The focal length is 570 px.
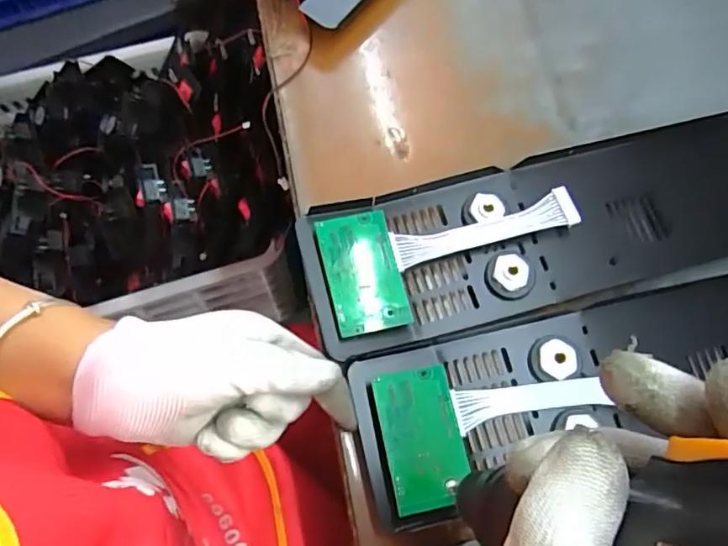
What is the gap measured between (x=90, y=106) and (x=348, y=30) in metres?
0.645

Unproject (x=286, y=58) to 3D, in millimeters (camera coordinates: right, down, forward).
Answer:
(-58, -160, 422)

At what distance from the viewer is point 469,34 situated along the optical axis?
43.5 cm

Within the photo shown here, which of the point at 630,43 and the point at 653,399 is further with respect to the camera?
the point at 630,43

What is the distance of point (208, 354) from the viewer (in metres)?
0.278

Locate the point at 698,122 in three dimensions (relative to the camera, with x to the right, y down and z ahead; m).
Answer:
(0.231, -0.104, 0.392)

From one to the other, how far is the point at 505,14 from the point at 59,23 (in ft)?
3.624

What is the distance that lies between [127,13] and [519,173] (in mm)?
1127

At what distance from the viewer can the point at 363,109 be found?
0.402 m

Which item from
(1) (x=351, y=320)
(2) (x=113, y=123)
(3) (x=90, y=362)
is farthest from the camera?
(2) (x=113, y=123)

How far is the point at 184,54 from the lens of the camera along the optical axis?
2.864 feet

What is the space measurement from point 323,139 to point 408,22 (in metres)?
0.123

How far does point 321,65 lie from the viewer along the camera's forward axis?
16.62 inches

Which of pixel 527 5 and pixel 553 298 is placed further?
pixel 527 5

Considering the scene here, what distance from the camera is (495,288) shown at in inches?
13.88

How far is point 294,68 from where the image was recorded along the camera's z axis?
1.393 ft

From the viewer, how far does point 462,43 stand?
0.433m

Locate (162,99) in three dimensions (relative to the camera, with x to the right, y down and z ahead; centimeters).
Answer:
(-30.1, -26.0, 85.0)

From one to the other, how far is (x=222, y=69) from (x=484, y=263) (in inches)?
25.23

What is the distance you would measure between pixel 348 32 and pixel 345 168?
10.8 cm

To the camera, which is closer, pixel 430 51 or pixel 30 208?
pixel 430 51

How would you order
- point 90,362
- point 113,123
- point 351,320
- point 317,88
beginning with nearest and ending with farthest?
point 90,362 < point 351,320 < point 317,88 < point 113,123

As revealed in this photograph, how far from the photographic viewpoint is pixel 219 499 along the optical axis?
0.426 meters
